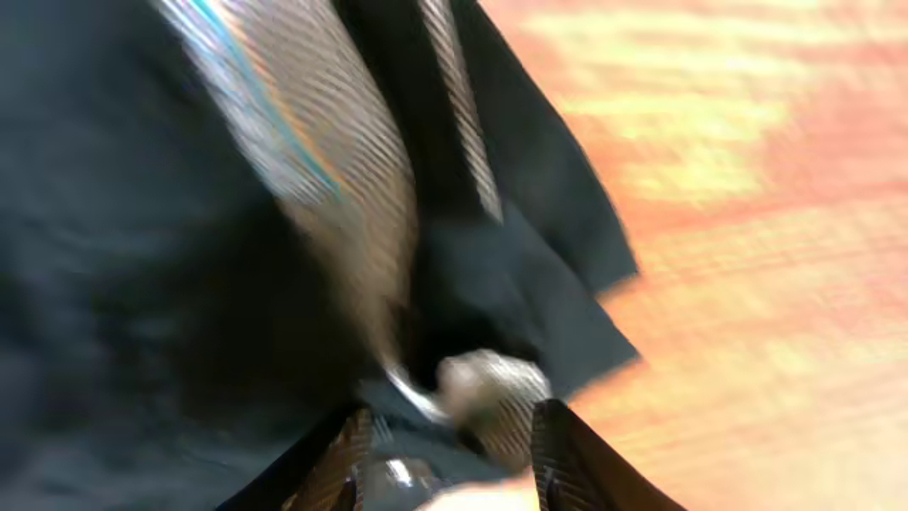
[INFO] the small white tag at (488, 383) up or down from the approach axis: Down.
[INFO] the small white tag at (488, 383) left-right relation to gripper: Right.
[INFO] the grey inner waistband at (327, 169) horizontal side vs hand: Left.
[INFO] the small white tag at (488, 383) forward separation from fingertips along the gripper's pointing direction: 0.045 meters.
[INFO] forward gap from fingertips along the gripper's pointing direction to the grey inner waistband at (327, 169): 0.048 meters.
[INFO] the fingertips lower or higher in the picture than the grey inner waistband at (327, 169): Lower.
